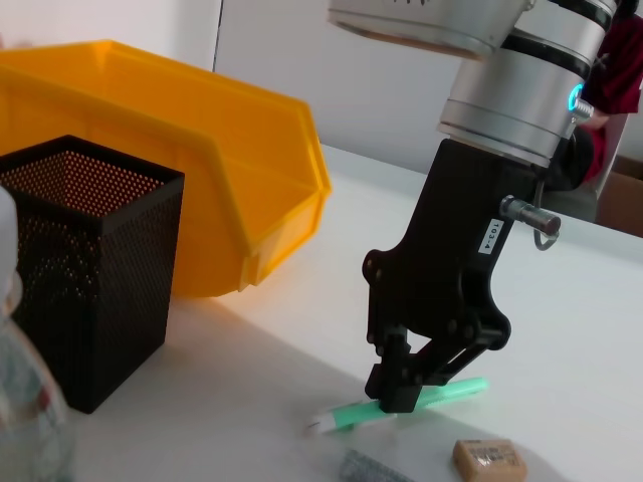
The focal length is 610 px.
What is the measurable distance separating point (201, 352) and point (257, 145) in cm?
18.5

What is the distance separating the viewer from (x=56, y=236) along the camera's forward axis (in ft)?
0.88

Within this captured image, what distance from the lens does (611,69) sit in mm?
2056

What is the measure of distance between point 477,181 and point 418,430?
151 millimetres

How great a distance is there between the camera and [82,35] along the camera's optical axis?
56.7 cm

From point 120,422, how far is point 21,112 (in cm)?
21.2

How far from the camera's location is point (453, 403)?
0.38 metres

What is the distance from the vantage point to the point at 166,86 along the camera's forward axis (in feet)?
1.62

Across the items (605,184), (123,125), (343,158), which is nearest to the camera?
(123,125)

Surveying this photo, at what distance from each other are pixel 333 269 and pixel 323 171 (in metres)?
0.08

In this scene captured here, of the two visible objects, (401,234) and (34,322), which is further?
(401,234)

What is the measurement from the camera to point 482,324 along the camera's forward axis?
29.4cm

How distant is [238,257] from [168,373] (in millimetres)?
77

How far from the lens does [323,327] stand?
418mm

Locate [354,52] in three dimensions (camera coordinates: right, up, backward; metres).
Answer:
(0.050, 0.244, -0.783)

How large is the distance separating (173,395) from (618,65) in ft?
7.00

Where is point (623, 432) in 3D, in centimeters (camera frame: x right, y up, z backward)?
(19.2, -11.8, -38.5)

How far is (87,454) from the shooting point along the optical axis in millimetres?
285

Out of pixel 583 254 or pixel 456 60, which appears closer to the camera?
pixel 583 254

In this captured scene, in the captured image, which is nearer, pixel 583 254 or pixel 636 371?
pixel 636 371

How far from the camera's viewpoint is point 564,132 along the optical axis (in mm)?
276

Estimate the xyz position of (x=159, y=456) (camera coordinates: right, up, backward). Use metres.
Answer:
(-0.074, -0.101, -0.293)

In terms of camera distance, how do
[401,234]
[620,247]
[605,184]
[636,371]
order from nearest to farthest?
[636,371], [401,234], [620,247], [605,184]
